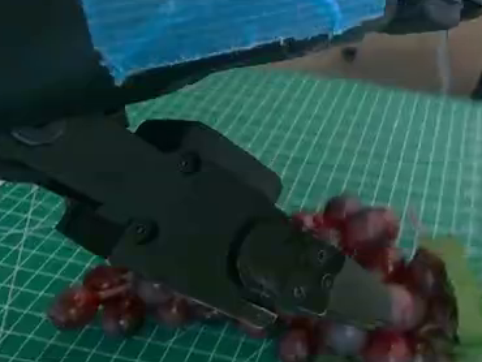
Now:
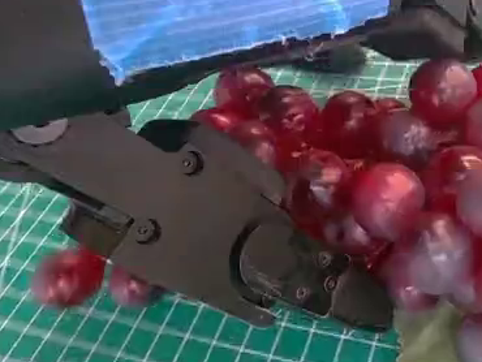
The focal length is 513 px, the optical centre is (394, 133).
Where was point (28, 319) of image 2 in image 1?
[35, 355]
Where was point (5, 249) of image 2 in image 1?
[5, 297]
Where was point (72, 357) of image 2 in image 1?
out of view
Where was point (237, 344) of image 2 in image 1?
out of view
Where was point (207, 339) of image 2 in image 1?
out of view
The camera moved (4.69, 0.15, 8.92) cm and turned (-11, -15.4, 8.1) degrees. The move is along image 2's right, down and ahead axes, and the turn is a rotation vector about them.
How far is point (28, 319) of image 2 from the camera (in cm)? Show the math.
In image 1: (35, 355)
Lens distortion: too large to triangulate
Estimated depth ≈ 16.9 cm
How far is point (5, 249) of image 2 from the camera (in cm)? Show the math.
In image 1: (5, 297)
Lens distortion: too large to triangulate
Estimated depth ≈ 19.1 cm
